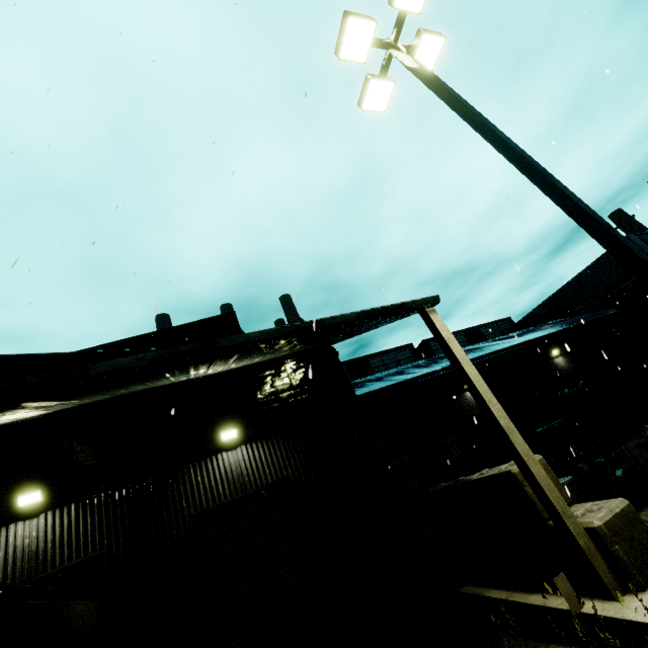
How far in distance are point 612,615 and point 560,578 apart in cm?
66

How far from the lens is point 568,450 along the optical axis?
47.6 ft

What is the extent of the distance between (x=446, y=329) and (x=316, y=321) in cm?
296

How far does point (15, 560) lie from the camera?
7707mm

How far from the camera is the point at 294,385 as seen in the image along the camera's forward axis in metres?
12.0

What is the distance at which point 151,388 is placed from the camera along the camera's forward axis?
974 centimetres

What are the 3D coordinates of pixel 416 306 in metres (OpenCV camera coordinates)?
(2.02, -0.39, 7.05)

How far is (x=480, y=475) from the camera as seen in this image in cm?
763

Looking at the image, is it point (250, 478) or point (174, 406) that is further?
point (174, 406)

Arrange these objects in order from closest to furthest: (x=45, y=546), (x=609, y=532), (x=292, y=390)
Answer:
1. (x=609, y=532)
2. (x=45, y=546)
3. (x=292, y=390)

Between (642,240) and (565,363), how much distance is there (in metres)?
10.3

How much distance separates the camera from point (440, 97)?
19.1 ft

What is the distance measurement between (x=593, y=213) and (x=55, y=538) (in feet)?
42.2

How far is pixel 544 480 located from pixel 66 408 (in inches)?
444

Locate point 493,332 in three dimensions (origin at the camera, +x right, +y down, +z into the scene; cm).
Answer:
(1548, 79, 2958)

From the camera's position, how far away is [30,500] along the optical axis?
8.24 metres

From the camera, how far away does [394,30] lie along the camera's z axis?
6535 mm

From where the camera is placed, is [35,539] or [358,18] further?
[35,539]

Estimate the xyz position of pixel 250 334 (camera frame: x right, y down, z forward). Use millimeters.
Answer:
(-1273, 184, 5617)

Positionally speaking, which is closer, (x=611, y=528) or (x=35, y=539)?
(x=611, y=528)

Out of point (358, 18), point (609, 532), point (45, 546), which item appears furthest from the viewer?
point (45, 546)

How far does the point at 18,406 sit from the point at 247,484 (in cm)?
626

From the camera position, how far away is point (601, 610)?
477cm
